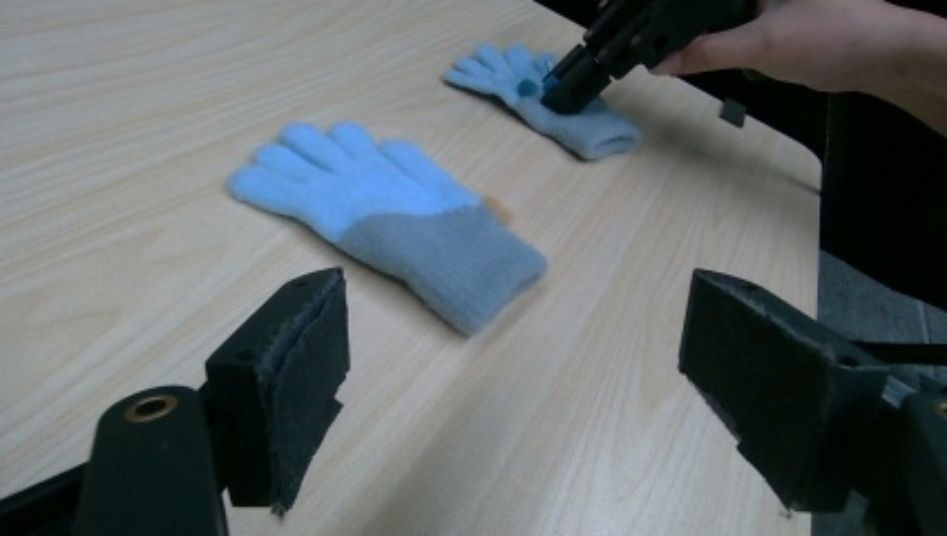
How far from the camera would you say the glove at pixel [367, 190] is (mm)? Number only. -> 212
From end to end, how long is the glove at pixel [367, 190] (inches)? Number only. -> 5.2
